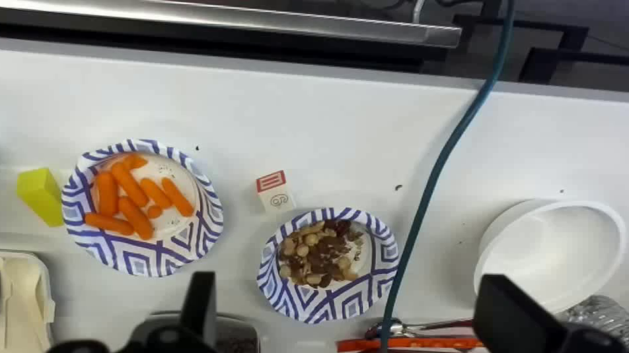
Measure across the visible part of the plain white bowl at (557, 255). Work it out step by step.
Real size ≈ 14.7 cm
Opposite edges: (483, 235), (617, 268)
Size in the image = √((617 - 483)² + (268 - 235)²) = 138 px
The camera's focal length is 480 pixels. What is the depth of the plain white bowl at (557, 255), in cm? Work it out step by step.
Depth = focal length · real size / size in the image = 480 · 14.7 / 138 = 51.1 cm
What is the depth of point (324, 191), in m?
0.499
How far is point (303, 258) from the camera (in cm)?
53.6
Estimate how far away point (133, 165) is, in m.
0.466
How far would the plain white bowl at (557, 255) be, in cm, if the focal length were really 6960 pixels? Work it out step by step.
Depth = focal length · real size / size in the image = 6960 · 14.7 / 138 = 741.4 cm
